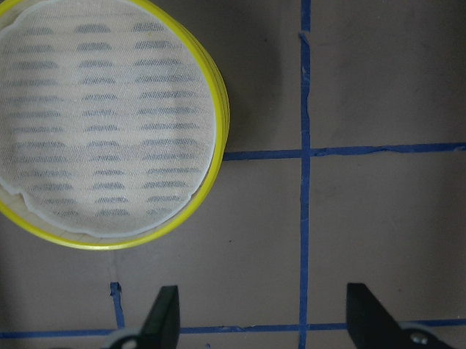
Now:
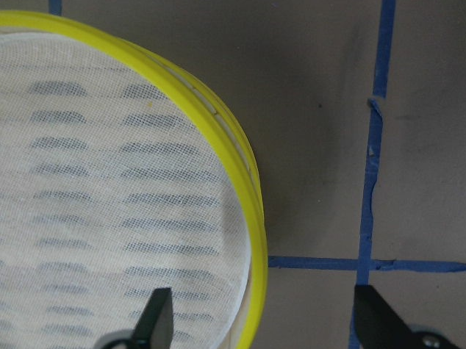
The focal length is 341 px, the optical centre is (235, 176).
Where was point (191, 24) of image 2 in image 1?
out of view
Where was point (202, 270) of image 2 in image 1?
[189, 137]
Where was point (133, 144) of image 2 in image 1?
[141, 60]
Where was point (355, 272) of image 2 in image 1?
[300, 159]
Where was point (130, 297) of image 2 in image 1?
[146, 159]
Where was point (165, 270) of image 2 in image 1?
[166, 140]
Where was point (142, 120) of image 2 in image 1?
[145, 45]
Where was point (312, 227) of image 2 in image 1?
[267, 128]
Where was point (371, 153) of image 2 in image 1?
[304, 71]
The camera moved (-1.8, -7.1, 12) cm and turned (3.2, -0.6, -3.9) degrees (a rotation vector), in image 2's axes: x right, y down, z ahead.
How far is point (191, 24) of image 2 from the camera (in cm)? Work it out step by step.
Match in image 1: out of view, so can't triangulate
Estimated depth ≈ 24.7 cm
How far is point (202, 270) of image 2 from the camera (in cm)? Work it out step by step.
Match in image 1: (189, 137)
Lens distortion: small
Without the rotation = (189, 137) rotated by (-3.2, 0.6, 3.9) degrees = (195, 153)
Parallax in y = 153 - 270 = -117 px
Pixels from centre = 153 - 176 = -23 px
Depth = (focal length · move down - pixels from centre · move ahead) / parallax = (341 · (-7.1) - (-23) · 12) / (-117) = (-2421.1 - (-276)) / (-117) = -2145.1 / (-117) = 18.3 cm
